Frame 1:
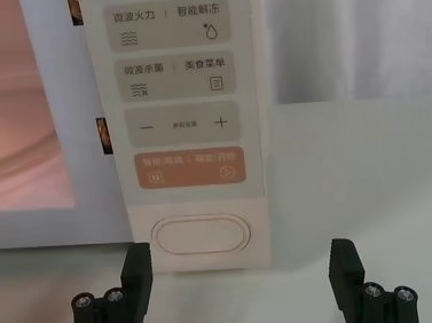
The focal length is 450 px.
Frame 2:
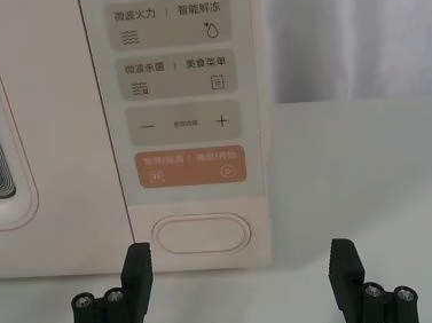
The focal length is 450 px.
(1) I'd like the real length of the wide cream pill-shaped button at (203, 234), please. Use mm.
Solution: ~57 millimeters
